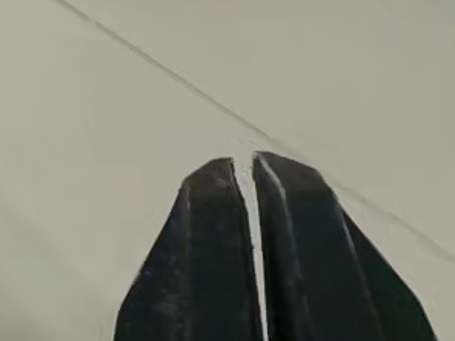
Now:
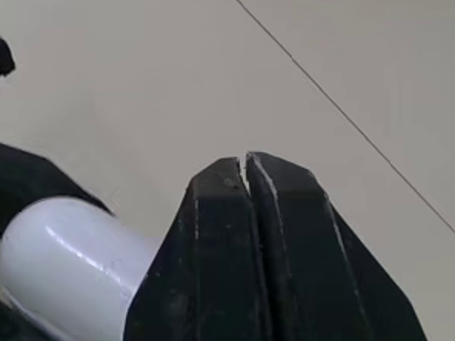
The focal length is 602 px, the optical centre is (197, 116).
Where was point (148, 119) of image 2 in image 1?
[19, 162]
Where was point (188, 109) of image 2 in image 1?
[58, 141]
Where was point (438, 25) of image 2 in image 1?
out of view
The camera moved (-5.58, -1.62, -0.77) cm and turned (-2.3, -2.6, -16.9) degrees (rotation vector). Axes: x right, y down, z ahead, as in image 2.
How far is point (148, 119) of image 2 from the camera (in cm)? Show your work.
Same point in image 1: (19, 162)
Lens distortion: small
Corrected for the turn = (19, 162) rotated by (2.3, 2.6, 16.9) degrees = (46, 89)
Disparity in x = 46 - 148 = -102 px
Pixels from centre = 46 - 197 = -151 px
Depth = (focal length * move right - pixels from centre * move ahead) / disparity = (602 * (-5.58) - (-151) * (-0.77)) / (-102) = (-3359.16 - 116.27) / (-102) = -3475.43 / (-102) = 34.1 cm
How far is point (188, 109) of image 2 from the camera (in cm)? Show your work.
Same point in image 1: (58, 141)
Lens distortion: small
Corrected for the turn = (58, 141) rotated by (2.3, 2.6, 16.9) degrees = (88, 80)
Disparity in x = 88 - 188 = -100 px
Pixels from centre = 88 - 197 = -109 px
Depth = (focal length * move right - pixels from centre * move ahead) / disparity = (602 * (-5.58) - (-109) * (-0.77)) / (-100) = (-3359.16 - 83.93) / (-100) = -3443.09 / (-100) = 34.4 cm
